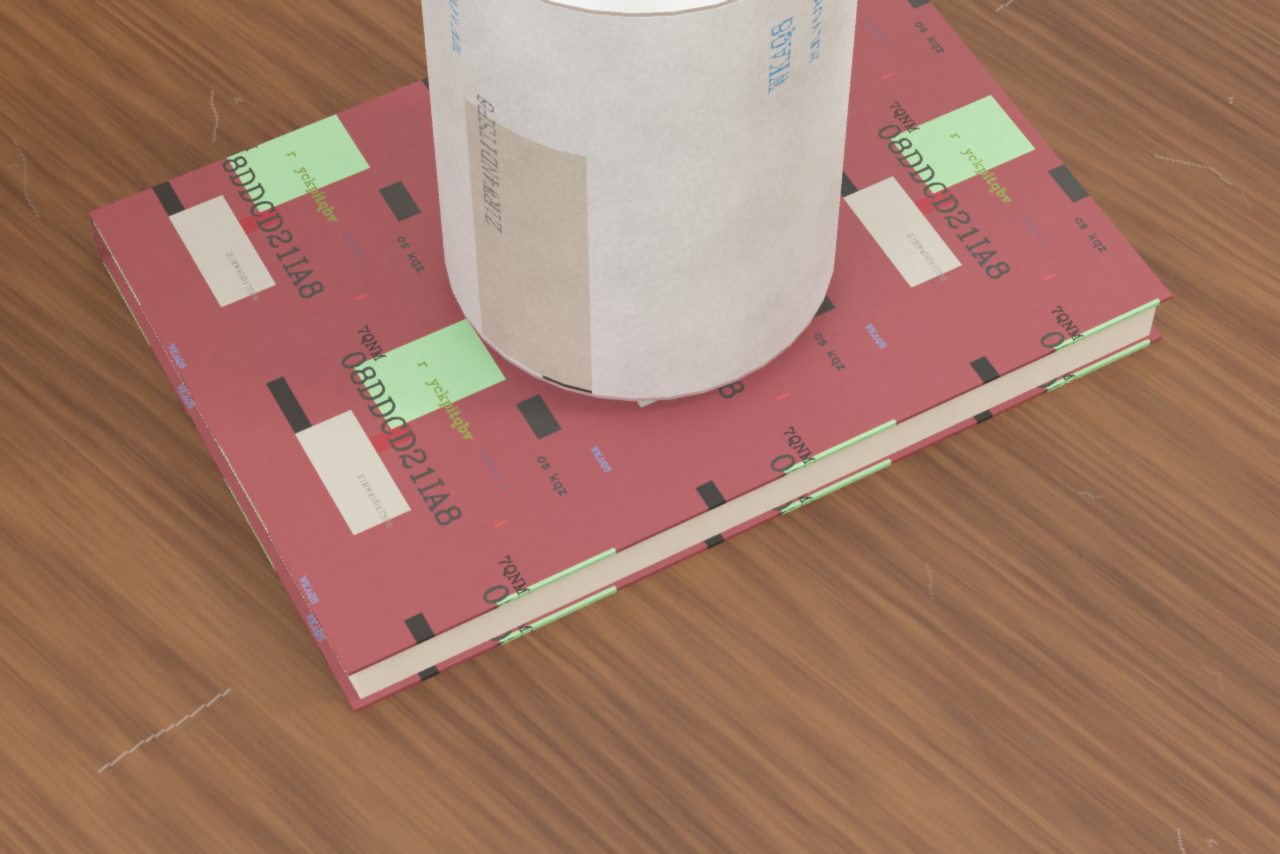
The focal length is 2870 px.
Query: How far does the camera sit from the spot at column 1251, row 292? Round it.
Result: 56 cm
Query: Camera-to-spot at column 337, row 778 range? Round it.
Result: 50 cm
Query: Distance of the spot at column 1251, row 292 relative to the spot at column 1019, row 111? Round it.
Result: 6 cm
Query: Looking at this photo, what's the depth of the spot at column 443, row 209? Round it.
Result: 52 cm
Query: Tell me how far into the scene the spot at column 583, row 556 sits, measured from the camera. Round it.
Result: 51 cm
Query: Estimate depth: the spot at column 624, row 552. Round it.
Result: 52 cm
